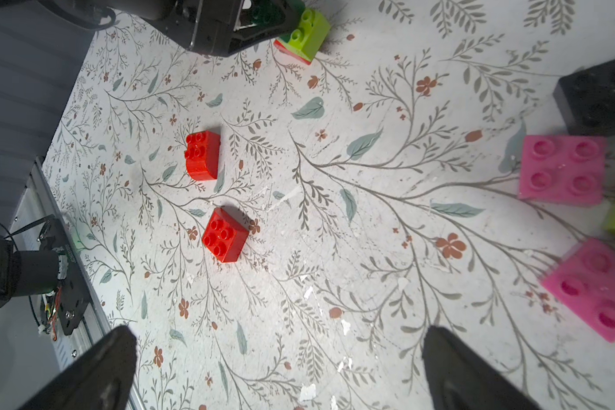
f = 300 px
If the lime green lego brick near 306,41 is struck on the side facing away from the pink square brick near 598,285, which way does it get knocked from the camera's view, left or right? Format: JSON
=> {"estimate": "right"}
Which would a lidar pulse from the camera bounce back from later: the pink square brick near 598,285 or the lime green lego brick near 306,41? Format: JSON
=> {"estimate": "the lime green lego brick"}
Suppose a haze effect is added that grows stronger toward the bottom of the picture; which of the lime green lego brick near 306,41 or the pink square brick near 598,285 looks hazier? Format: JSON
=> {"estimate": "the pink square brick"}
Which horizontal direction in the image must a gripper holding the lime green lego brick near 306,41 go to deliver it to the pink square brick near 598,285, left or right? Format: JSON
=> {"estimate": "right"}
